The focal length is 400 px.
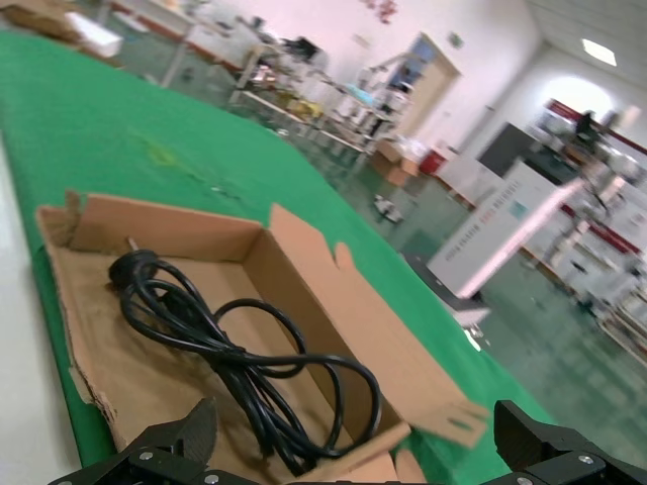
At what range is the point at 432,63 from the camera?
598.8 centimetres

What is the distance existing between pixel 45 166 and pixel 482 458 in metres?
0.524

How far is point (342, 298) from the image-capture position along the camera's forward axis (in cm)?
46.2

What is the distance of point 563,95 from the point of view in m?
6.097

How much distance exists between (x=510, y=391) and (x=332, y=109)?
4.917m

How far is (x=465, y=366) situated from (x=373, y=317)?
16.1 cm

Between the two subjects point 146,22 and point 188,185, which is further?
point 146,22

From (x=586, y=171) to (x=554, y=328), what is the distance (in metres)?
2.589

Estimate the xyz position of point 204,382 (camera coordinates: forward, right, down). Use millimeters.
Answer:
(288, -88, 101)

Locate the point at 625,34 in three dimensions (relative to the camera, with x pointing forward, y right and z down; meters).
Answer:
(4.989, 3.811, -2.676)

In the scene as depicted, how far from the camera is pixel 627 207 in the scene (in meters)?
5.350

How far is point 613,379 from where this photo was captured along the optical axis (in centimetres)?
400.6

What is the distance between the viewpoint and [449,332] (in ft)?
1.990

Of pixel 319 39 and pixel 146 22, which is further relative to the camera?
pixel 319 39

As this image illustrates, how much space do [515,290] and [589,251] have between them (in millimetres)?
1787

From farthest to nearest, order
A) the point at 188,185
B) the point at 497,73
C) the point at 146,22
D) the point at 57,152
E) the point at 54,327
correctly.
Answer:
the point at 497,73, the point at 146,22, the point at 188,185, the point at 57,152, the point at 54,327

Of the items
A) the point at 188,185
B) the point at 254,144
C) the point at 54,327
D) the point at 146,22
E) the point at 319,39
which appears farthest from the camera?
the point at 319,39

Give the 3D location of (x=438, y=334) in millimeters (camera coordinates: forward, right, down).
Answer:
(583, 166, 133)

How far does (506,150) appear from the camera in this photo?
6.116 metres

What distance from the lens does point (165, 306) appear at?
0.987 ft

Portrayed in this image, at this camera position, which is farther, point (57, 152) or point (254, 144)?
point (254, 144)

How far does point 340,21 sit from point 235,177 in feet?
17.547

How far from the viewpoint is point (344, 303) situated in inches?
17.89
